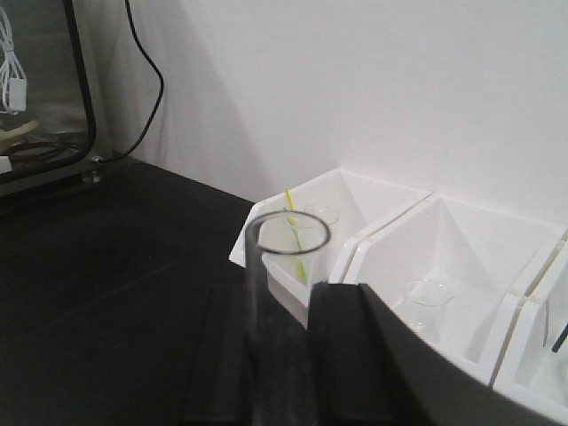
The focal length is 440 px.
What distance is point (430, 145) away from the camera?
58.1 centimetres

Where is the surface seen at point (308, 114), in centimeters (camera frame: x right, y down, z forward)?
(3.6, -13.6, 69.8)

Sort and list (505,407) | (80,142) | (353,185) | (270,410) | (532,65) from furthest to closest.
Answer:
(80,142), (353,185), (532,65), (270,410), (505,407)

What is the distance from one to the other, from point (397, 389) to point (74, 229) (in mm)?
776

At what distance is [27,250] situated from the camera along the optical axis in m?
0.69

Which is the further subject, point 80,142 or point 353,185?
point 80,142

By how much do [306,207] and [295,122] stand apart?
17.5 centimetres

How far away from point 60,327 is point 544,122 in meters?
0.60

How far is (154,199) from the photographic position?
0.87 meters

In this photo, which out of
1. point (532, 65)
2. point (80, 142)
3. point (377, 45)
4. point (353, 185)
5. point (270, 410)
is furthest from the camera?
point (80, 142)

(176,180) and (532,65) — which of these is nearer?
(532,65)

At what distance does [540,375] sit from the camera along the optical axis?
440 mm

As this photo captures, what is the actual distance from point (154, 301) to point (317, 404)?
1.700 feet

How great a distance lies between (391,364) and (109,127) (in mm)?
1171

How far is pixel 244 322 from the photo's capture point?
0.10 meters

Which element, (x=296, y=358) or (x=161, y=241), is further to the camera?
(x=161, y=241)

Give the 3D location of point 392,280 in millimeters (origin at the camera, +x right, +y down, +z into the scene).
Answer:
(126, 96, 519)

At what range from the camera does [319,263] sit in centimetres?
11.1

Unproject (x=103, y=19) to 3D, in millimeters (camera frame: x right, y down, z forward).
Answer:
(-414, -408, 1002)

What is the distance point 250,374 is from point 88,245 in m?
0.69

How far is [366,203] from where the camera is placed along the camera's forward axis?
2.168ft

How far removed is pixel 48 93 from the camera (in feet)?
2.82

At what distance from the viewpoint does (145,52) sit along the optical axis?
3.045 feet
